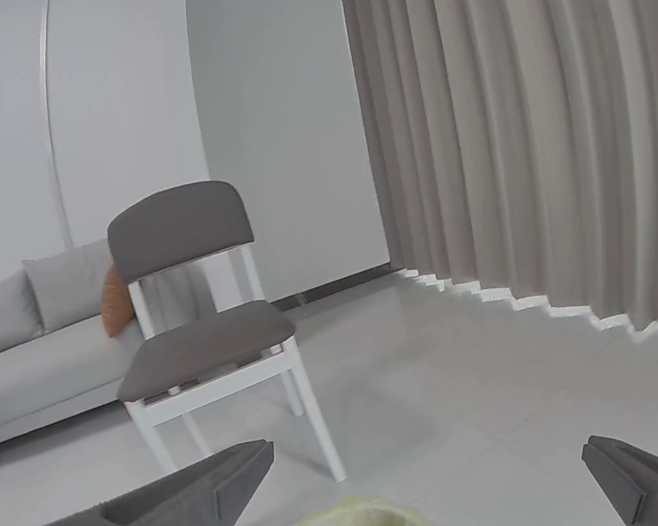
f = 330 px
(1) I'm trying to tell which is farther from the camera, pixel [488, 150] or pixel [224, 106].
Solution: Pixel [224, 106]
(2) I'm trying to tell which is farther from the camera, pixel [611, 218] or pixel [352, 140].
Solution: Pixel [352, 140]
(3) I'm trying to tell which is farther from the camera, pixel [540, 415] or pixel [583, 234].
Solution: Pixel [583, 234]
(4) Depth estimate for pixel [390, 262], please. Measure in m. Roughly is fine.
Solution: Approximately 2.5 meters
